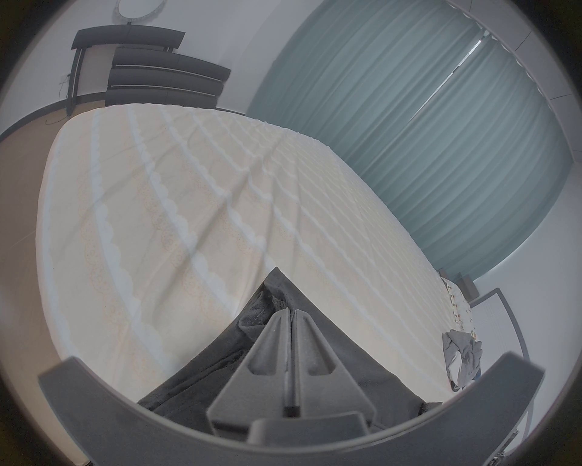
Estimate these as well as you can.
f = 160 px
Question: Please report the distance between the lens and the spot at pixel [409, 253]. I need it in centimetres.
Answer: That's 68.8 cm.

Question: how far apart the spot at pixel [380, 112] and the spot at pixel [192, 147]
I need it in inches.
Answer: Best guess: 61.8 in.

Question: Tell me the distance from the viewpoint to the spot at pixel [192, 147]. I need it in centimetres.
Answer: 23.4 cm from the camera.

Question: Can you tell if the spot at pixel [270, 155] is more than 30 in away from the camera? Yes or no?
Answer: no

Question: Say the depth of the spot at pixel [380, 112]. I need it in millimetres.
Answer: Depth: 1055 mm.

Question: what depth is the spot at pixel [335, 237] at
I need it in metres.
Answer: About 0.323 m.

